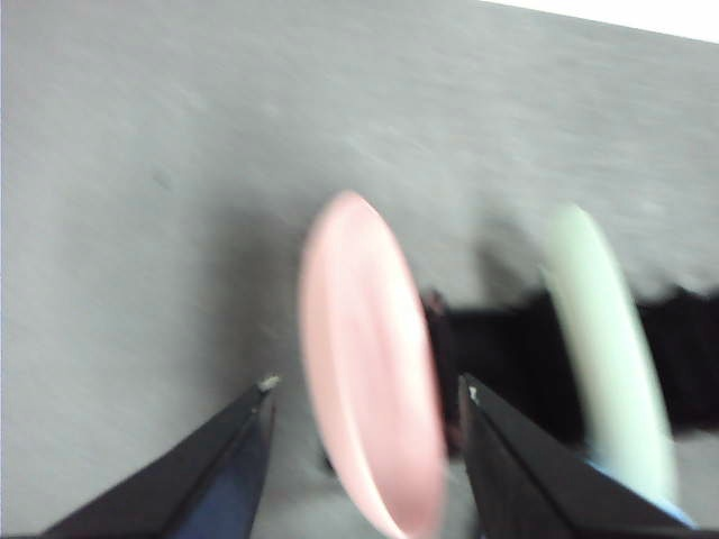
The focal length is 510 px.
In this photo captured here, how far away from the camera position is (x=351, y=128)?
50.0 centimetres

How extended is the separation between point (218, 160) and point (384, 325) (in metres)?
0.236

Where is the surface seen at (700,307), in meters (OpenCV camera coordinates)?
(0.277, 0.031, 0.427)

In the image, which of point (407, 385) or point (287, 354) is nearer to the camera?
point (407, 385)

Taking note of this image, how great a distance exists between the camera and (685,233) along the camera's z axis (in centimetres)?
54.8

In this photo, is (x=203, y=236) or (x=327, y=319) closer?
(x=327, y=319)

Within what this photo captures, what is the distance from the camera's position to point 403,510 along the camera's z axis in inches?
10.52

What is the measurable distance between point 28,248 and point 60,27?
0.224m

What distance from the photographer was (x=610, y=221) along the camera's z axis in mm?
529

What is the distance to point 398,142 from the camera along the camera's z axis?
0.507 m

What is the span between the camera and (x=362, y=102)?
51.5 centimetres

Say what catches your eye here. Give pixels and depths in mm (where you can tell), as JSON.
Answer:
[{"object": "green plate", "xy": [601, 338], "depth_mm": 266}, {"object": "pink plate", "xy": [360, 304]}]

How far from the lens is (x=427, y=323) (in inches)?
14.72

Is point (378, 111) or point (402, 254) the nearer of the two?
point (402, 254)

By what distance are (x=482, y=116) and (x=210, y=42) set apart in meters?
0.286

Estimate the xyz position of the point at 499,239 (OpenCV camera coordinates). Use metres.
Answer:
(0.126, -0.029, 0.488)

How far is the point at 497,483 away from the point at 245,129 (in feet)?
1.422

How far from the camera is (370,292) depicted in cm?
31.0
